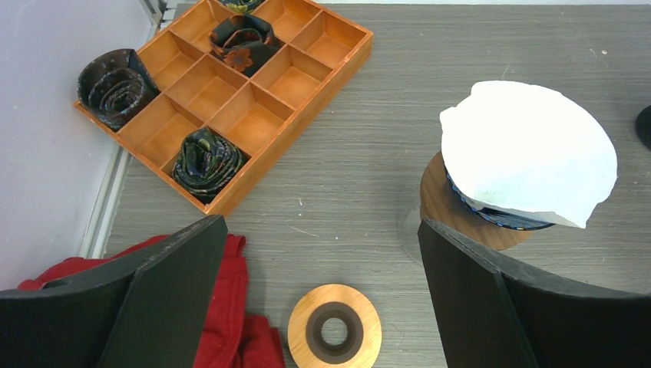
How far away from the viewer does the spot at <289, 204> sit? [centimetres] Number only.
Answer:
43.3
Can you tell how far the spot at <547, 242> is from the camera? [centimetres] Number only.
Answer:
40.5
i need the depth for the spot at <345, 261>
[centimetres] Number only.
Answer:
40.3
